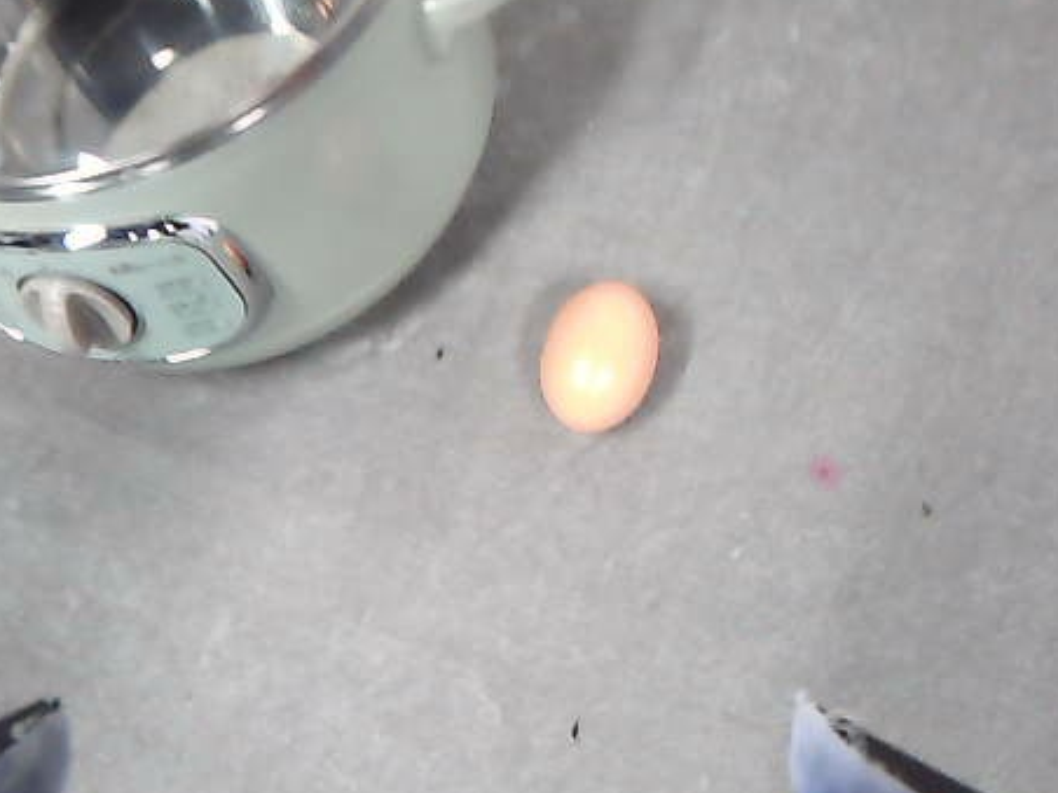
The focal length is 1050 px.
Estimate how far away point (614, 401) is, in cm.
38.7
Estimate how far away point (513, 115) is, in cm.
46.8
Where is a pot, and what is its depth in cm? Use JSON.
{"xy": [157, 178], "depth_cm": 32.7}
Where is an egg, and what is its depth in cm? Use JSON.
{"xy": [600, 356], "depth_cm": 38.4}
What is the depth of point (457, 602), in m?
0.402
